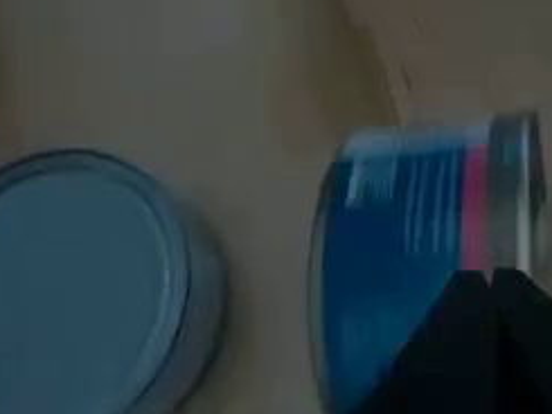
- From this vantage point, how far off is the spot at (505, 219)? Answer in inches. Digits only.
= 5.4
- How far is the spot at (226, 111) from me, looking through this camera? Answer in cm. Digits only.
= 25.5
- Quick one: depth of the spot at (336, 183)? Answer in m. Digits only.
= 0.154
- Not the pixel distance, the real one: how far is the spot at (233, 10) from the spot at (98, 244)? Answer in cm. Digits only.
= 10.0
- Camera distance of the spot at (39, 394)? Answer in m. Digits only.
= 0.208
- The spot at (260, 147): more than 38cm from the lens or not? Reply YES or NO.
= NO
